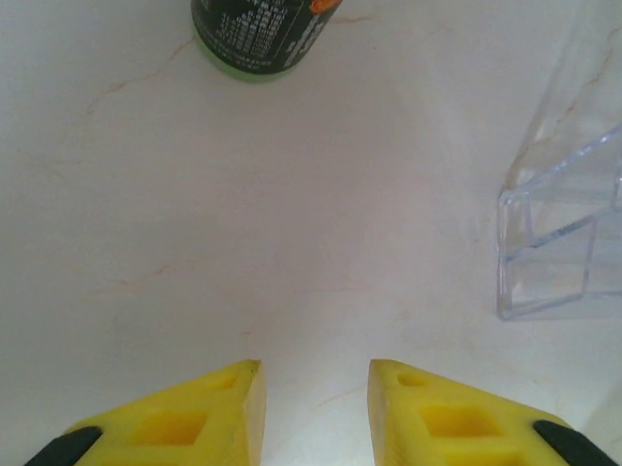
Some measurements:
Prompt: Camera distance of the dark printed container seen at <271, 17> (cm)? Number only.
Response: 12.1

Prompt: How far from the camera would you say the point at <406, 209> is (cm)? Number only.
Response: 19.3

Prompt: What's the range from the camera to the point at <369, 291> (cm)? Number only.
Response: 18.7

Prompt: From the camera's viewpoint, is the point at <537, 188> closer in than the point at <216, 170>?
Response: no

